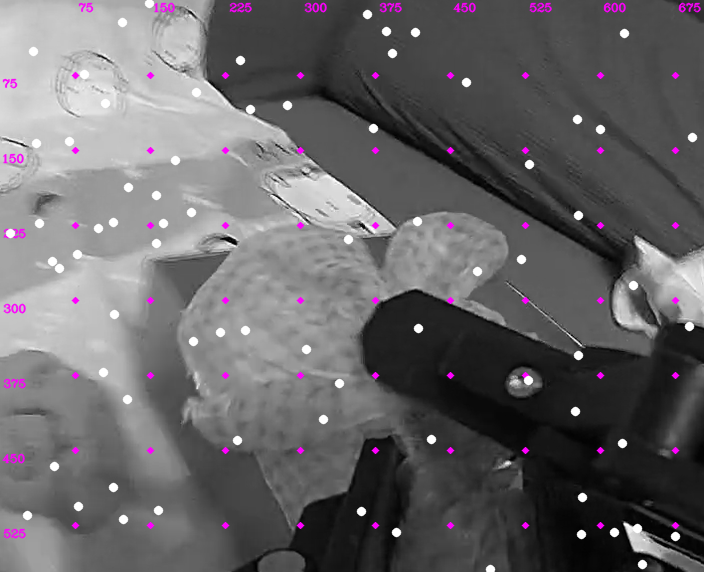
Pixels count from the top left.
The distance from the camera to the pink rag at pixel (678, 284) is 0.529 m.
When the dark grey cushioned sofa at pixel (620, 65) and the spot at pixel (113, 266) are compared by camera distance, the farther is the dark grey cushioned sofa at pixel (620, 65).
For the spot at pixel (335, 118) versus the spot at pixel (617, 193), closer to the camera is the spot at pixel (617, 193).
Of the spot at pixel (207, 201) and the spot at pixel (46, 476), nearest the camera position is the spot at pixel (46, 476).
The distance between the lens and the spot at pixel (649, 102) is 0.632 m.
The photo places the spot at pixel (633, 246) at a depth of 0.601 m.
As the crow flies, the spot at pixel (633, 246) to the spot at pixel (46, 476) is 0.585 m.
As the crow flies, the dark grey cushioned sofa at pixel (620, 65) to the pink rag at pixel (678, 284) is 0.295 m.
